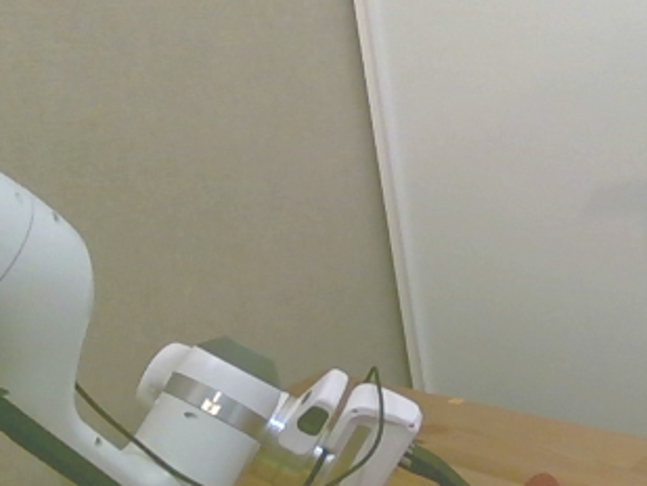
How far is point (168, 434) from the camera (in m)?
0.682
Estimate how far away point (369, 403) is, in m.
0.781
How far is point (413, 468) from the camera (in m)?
0.813
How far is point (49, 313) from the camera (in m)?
0.542
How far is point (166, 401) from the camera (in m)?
0.701
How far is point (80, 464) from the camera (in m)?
0.606
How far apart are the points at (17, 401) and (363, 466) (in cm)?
34.3
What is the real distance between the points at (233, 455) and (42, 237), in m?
0.257
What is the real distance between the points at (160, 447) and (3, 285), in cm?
21.8
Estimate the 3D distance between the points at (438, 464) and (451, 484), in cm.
2.5
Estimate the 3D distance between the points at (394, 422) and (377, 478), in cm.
6.8
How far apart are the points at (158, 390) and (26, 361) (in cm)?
22.6
